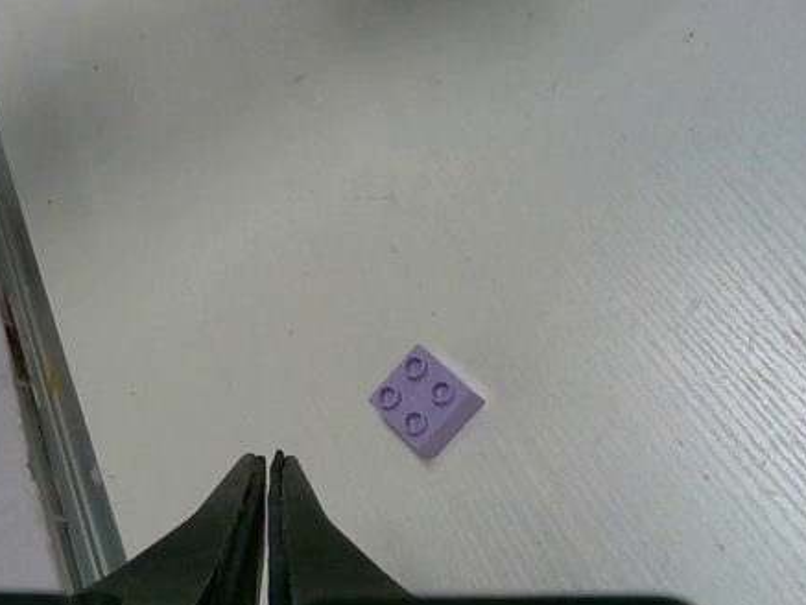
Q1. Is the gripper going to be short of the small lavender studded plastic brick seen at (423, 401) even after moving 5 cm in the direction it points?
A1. Yes.

